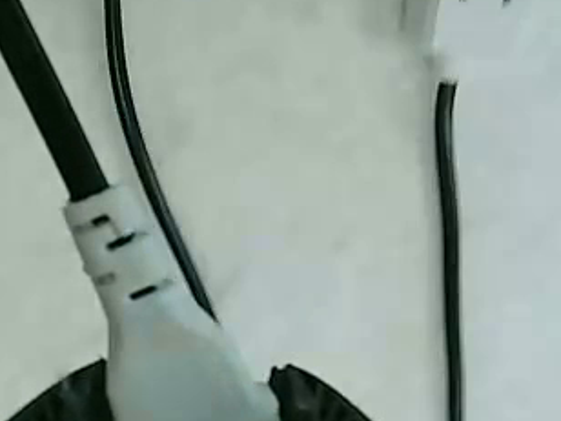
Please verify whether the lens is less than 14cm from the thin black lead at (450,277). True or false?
false
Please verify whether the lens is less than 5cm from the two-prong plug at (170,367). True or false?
false
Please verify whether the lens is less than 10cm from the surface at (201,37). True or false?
false
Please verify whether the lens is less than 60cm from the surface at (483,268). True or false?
true
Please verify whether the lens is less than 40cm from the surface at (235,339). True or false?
true
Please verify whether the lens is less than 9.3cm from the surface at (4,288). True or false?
false
